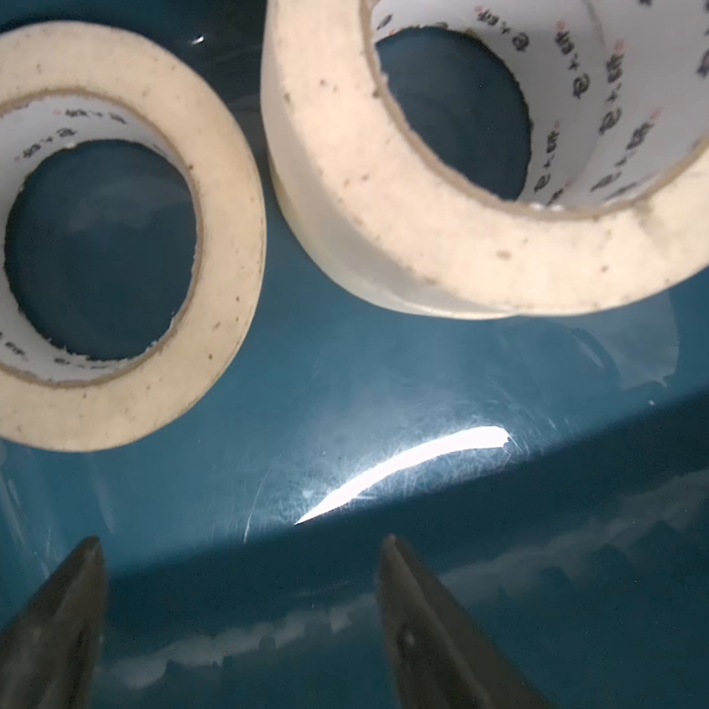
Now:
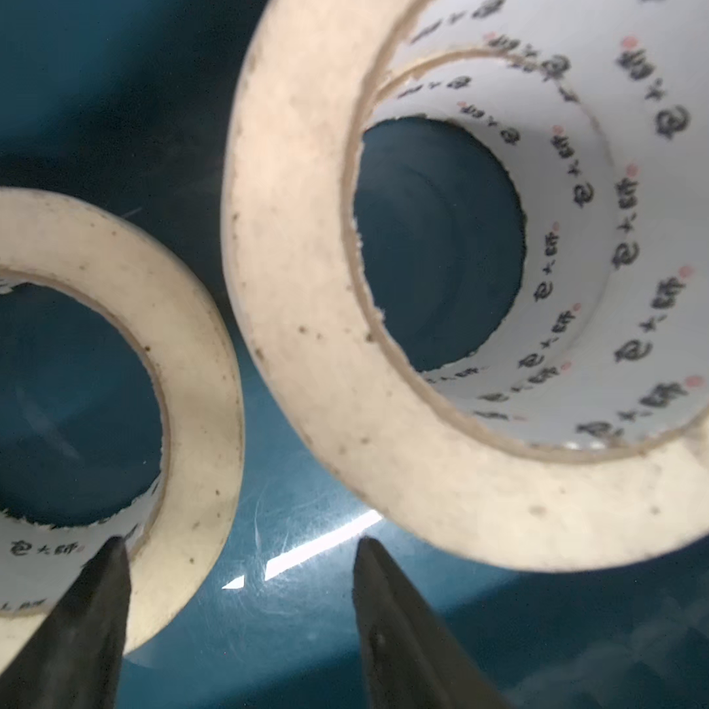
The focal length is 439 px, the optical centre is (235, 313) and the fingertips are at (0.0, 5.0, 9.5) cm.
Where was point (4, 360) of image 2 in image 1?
[57, 224]
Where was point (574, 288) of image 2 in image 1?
[567, 171]
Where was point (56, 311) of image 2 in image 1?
[108, 180]
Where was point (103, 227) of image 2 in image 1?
[164, 62]
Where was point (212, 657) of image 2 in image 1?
[212, 500]
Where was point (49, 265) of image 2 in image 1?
[117, 89]
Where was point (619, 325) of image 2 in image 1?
[598, 170]
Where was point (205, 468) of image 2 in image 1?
[229, 276]
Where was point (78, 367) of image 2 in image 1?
[119, 250]
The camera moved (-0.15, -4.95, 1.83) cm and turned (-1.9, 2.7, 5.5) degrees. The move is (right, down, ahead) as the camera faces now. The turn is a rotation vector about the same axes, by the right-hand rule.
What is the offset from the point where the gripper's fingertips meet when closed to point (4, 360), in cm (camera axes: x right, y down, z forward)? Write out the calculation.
In image 1: (57, 224)
Lens distortion: small
Without the rotation = (57, 224) rotated by (1.9, -2.7, -5.5) degrees = (22, 226)
Shift in y = 226 - 360 = -134 px
Pixels from centre = 226 - 313 = -87 px
Depth = (focal length * move down - pixels from centre * move ahead) / shift = (439 * (-4.95) - (-87) * 1.83) / (-134) = (-2173.05 - (-159.21)) / (-134) = -2013.84 / (-134) = 15.0 cm
Right of the camera: about -8.0 cm
Down from the camera: about 1.5 cm
From the fingertips = (right, down, depth) - fingertips = (-8.0, 1.5, 15.0) - (0.0, 5.0, 9.5) = (-8.0, -3.5, 5.5) cm
Would closing now pinch that exact spot? no
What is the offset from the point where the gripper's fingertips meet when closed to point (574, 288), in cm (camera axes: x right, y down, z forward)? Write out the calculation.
In image 1: (567, 171)
Lens distortion: small
Without the rotation = (567, 171) rotated by (1.9, -2.7, -5.5) degrees = (524, 130)
Shift in y = 130 - 288 = -158 px
Pixels from centre = 130 - 313 = -183 px
Depth = (focal length * move down - pixels from centre * move ahead) / shift = (439 * (-4.95) - (-183) * 1.83) / (-158) = (-2173.05 - (-334.89)) / (-158) = -1838.16 / (-158) = 11.6 cm
Right of the camera = (x - centre x) * depth / focal length = (574 - 235) * 11.6 / 439 = 9.0 cm
Down from the camera = (y - centre y) * depth / focal length = (288 - 313) * 11.6 / 439 = -0.7 cm
From the fingertips = (right, down, depth) - fingertips = (9.0, -0.7, 11.6) - (0.0, 5.0, 9.5) = (9.0, -5.7, 2.1) cm
Would closing now pinch that exact spot? no
